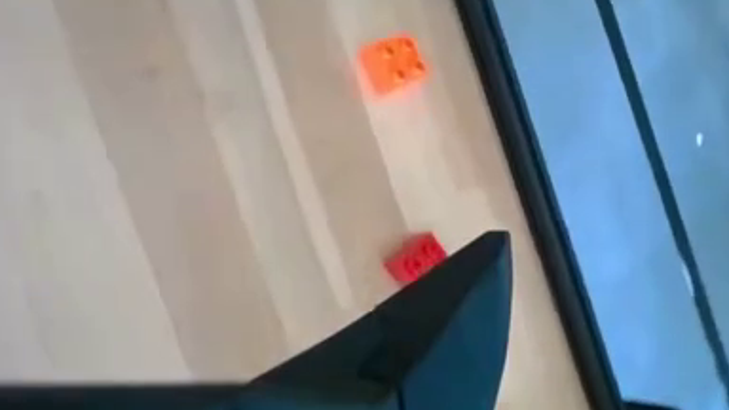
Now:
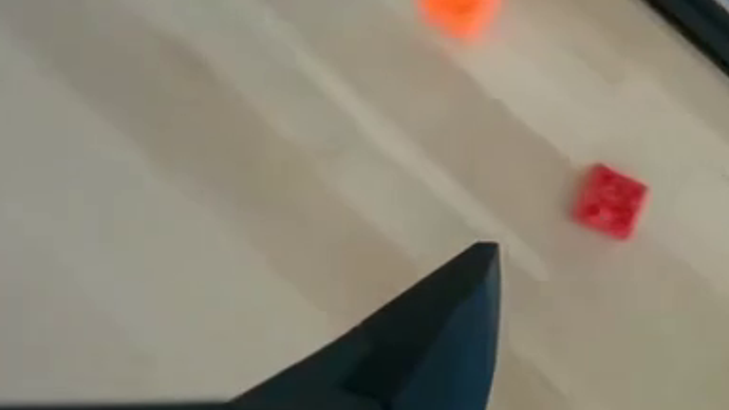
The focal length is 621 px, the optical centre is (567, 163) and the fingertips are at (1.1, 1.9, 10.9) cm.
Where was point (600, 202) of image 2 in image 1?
[414, 264]
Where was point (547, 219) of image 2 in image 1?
[368, 260]
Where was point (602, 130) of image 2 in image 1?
[437, 215]
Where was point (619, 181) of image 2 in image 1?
[434, 253]
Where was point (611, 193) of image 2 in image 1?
[424, 260]
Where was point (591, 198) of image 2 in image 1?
[409, 258]
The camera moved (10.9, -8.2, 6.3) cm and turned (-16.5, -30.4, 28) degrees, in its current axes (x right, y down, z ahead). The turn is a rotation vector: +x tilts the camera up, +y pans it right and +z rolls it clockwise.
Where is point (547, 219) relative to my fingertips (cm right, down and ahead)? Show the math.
In image 1: (368, 260)
Lens distortion: small
Without the rotation = (368, 260) rotated by (16.5, 30.4, -28) degrees = (719, 82)
Disparity in x = 719 − 547 = 172 px
Pixels from centre = 719 − 567 = 152 px
Depth = (focal length × move right − pixels from centre × move ahead) ÷ disparity = (621 × 10.9 − 152 × 6.3) ÷ 172 = (6768.9 − 957.6) ÷ 172 = 5811.3 ÷ 172 = 33.8 cm
Right of the camera = (x − centre x) × depth ÷ focal length = (547 − 567) × 33.8 ÷ 621 = -1.1 cm
Down from the camera = (y − centre y) × depth ÷ focal length = (219 − 163) × 33.8 ÷ 621 = 3.0 cm
From the fingertips = (right, down, depth) − fingertips = (-1.1, 3.0, 33.8) − (1.1, 1.9, 10.9) = (-2.2, 1.1, 22.9) cm
Between the fingers? no
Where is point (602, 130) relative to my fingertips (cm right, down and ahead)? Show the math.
In image 1: (437, 215)
Lens distortion: small
Without the rotation = (437, 215) rotated by (16.5, 30.4, -28) degrees = (761, 10)
Disparity in x = 761 − 602 = 159 px
Pixels from centre = 761 − 567 = 194 px
Depth = (focal length × move right − pixels from centre × move ahead) ÷ disparity = (621 × 10.9 − 194 × 6.3) ÷ 159 = (6768.9 − 1222.2) ÷ 159 = 5546.7 ÷ 159 = 34.9 cm
Right of the camera = (x − centre x) × depth ÷ focal length = (602 − 567) × 34.9 ÷ 621 = 2.0 cm
Down from the camera = (y − centre y) × depth ÷ focal length = (130 − 163) × 34.9 ÷ 621 = -1.9 cm
From the fingertips = (right, down, depth) − fingertips = (2.0, -1.9, 34.9) − (1.1, 1.9, 10.9) = (0.9, -3.8, 24.0) cm
Between the fingers? no
